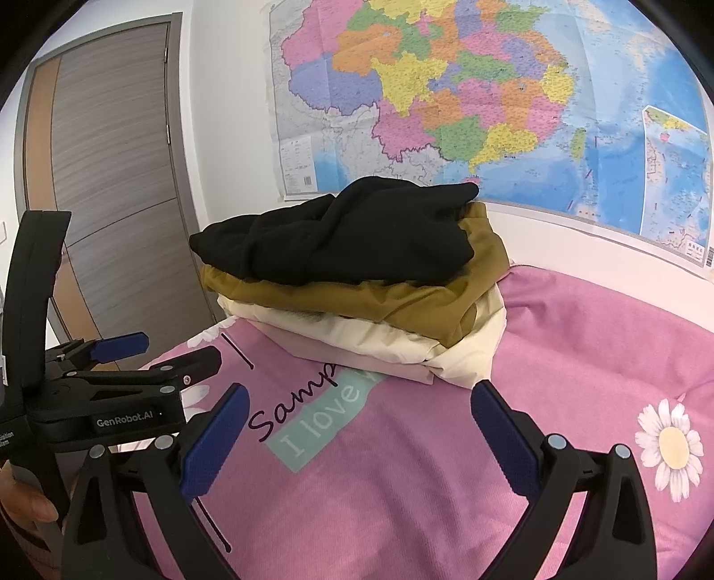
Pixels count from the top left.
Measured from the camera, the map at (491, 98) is 27.4cm away.
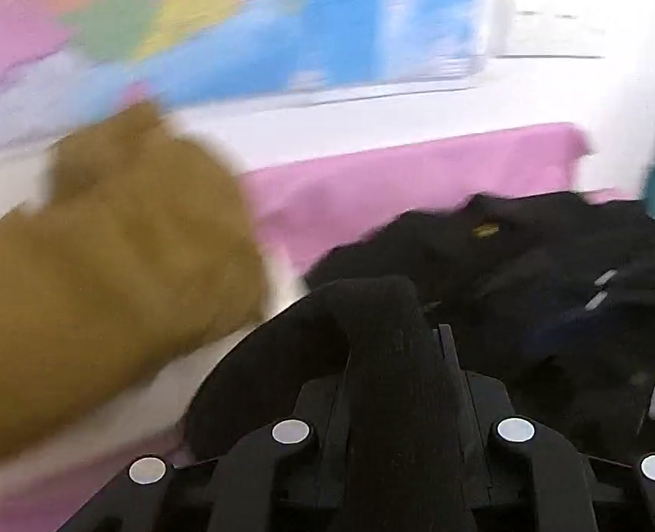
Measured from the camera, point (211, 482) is 7.8cm away.
